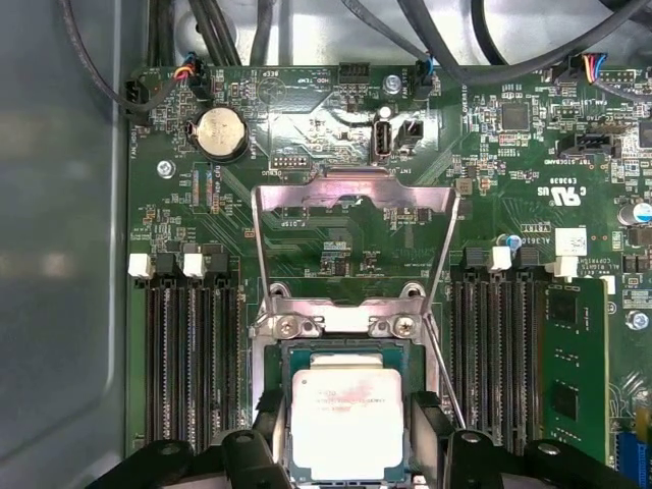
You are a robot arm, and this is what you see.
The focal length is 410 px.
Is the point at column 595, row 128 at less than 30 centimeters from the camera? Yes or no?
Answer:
Yes.
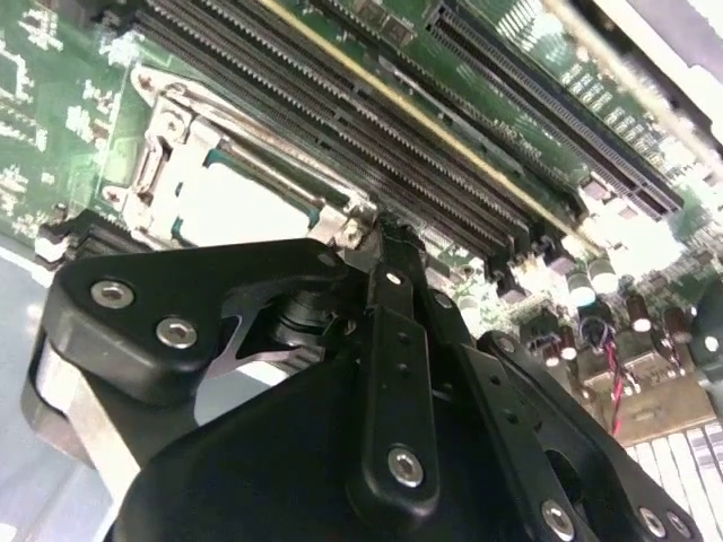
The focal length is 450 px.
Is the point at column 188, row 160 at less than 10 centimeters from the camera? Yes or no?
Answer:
No.
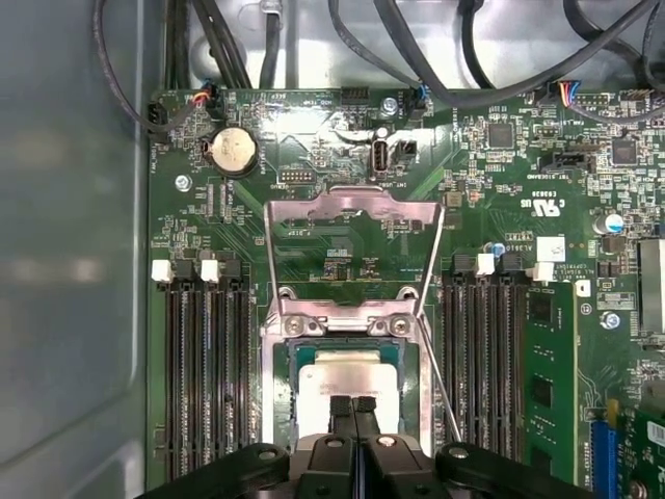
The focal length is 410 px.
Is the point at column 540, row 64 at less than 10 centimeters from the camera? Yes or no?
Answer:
No.
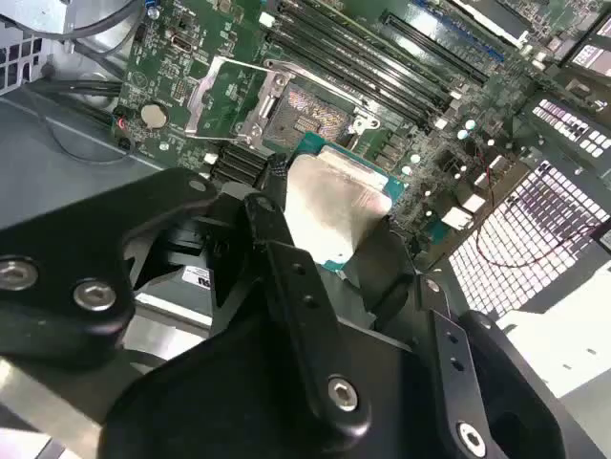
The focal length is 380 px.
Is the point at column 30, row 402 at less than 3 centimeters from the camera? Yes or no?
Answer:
No.
